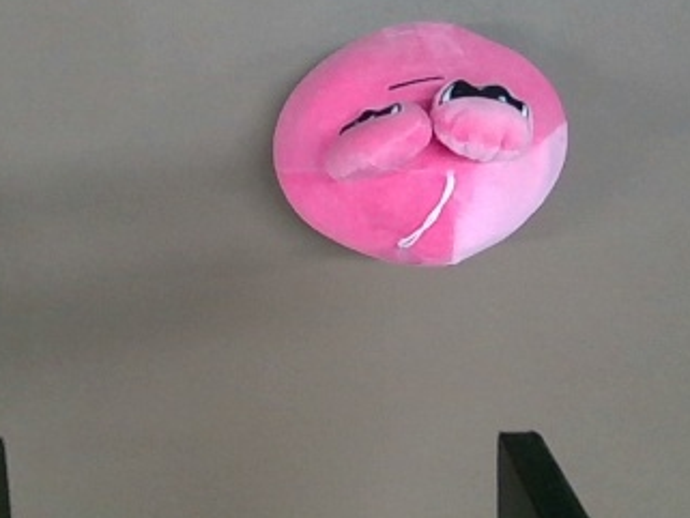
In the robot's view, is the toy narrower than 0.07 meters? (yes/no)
No.

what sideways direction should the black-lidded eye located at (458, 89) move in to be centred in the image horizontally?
left

